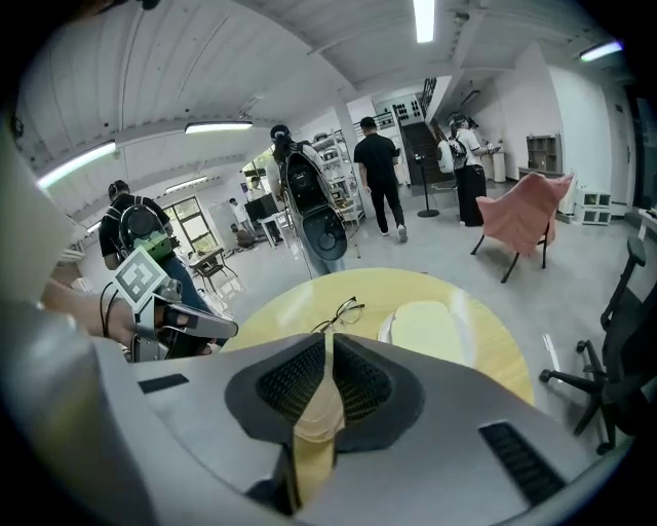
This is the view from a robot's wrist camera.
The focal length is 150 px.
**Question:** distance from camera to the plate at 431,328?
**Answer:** 0.21 m

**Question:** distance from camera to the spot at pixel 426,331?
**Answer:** 0.21 m

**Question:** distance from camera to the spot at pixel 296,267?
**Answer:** 2.46 m

